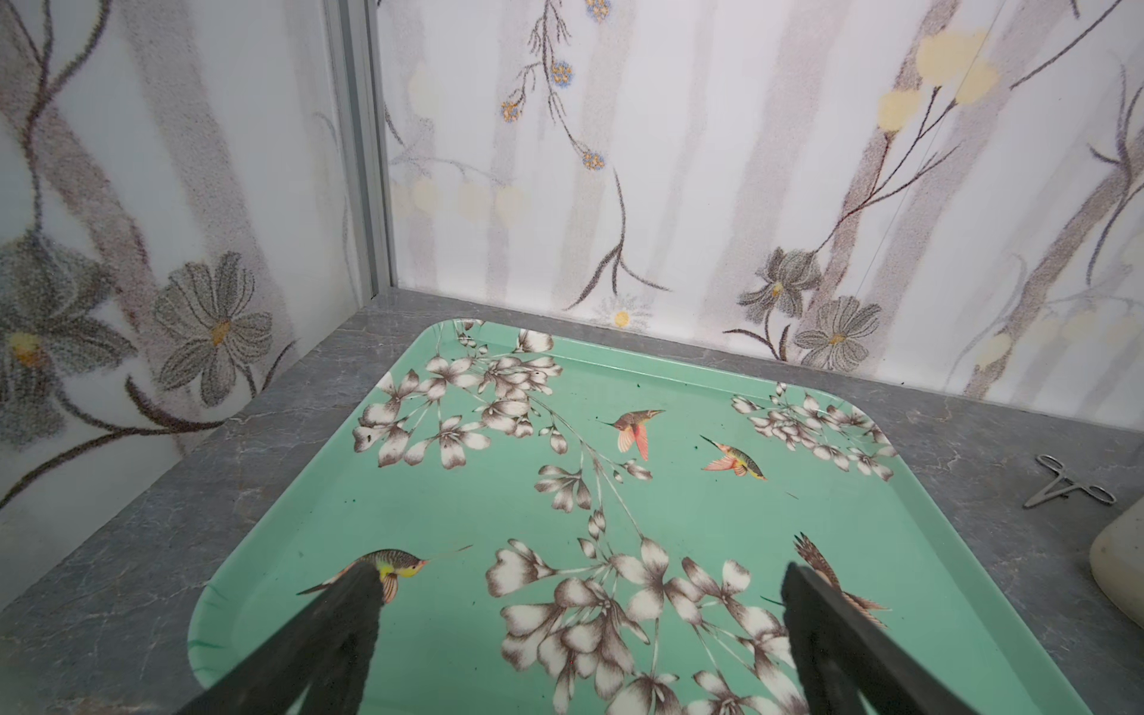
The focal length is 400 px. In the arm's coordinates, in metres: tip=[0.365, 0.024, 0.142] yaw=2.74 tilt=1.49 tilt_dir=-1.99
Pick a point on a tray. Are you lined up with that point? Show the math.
Tray: at (434, 507)
Spot straight below the gripper: below the picture
Offset right in the picture ≈ -0.073 m
Offset up in the picture ≈ 0.116 m
Picture right, in the arm's axes = (cos(yaw), sin(yaw)) = (cos(2.74), sin(2.74)) = (-0.920, 0.391)
Picture up, in the arm's axes = (-sin(yaw), cos(yaw)) = (-0.391, -0.920)
Move = offset right × picture right + offset up × picture up = -0.073 × (-0.920, 0.391) + 0.116 × (-0.391, -0.920) = (0.022, -0.135) m
Target = tip + move = (0.365, 0.024) + (0.022, -0.135) = (0.387, -0.111) m
Distance to move = √(0.022² + (-0.135)²) = 0.137 m
Lined up (within 0.02 m)? 0.137 ≥ 0.02, so no
